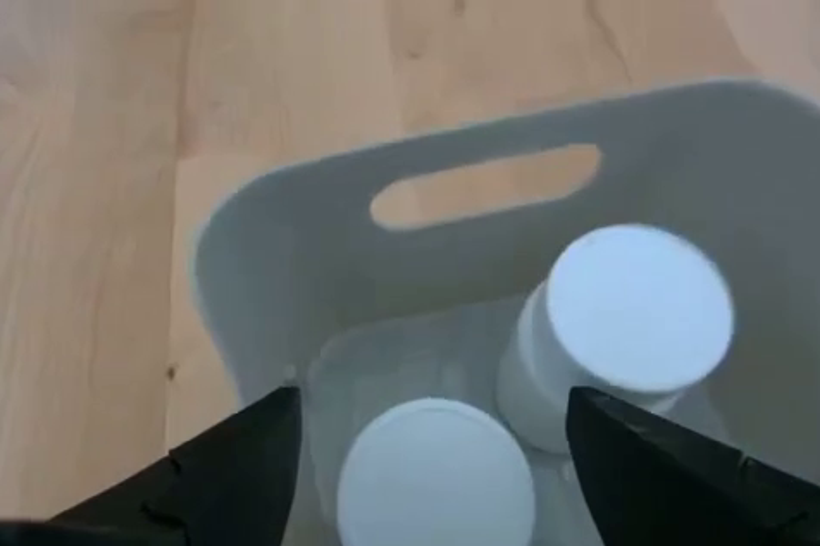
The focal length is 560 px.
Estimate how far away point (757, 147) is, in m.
0.125
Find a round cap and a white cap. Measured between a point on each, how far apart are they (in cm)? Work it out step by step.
Round cap: at (641, 317), depth ≈ 11.1 cm
White cap: at (434, 490), depth ≈ 9.9 cm
Difference across the image ≈ 5.2 cm
Depth difference = 11.1 - 9.9 = 1.2 cm
Total distance = √(difference across the image² + depth difference²) = √(5.2² + 1.2²) = 5.3 cm
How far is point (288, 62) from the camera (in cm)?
24.5
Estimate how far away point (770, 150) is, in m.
0.124
